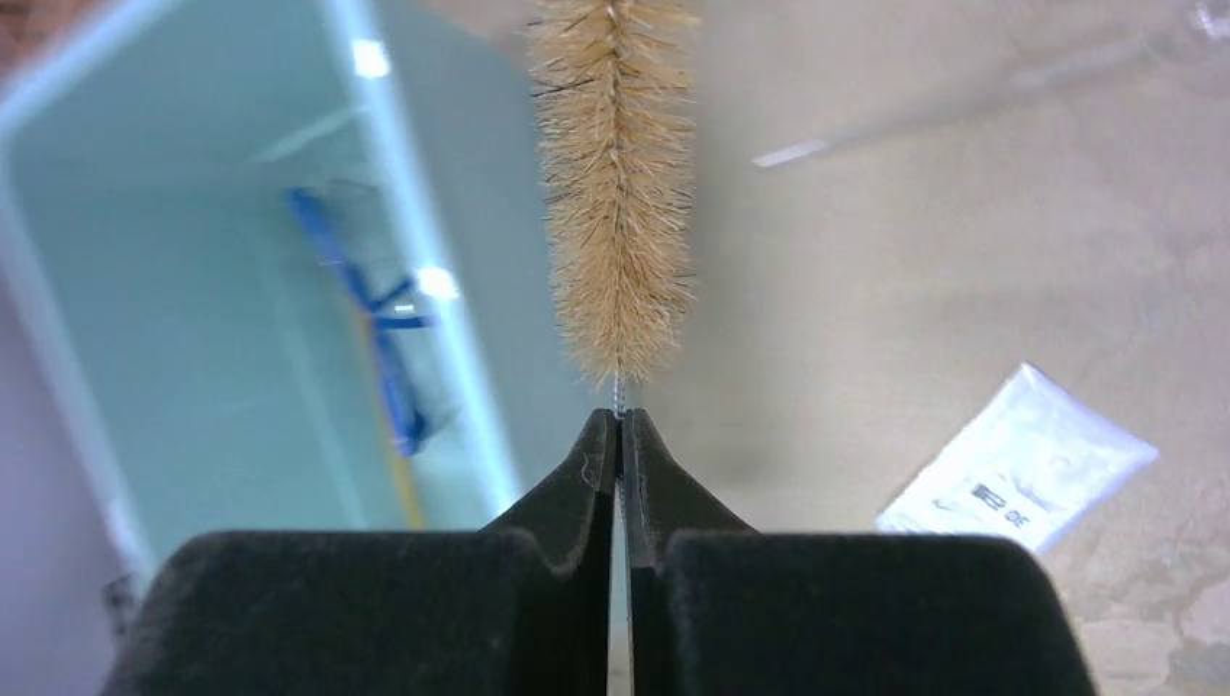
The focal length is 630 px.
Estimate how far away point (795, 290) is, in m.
0.282
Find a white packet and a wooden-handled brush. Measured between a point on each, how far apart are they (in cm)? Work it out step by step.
White packet: pixel (1039, 457), depth ≈ 25.6 cm
Wooden-handled brush: pixel (612, 79), depth ≈ 10.9 cm
Difference in the image plane ≈ 19.3 cm
Depth difference = 25.6 − 10.9 = 14.7 cm
Straight-line distance = √(difference in the image plane² + depth difference²) = √(19.3² + 14.7²) = 24.3 cm
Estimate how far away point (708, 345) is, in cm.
30.3
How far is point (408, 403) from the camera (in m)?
0.359
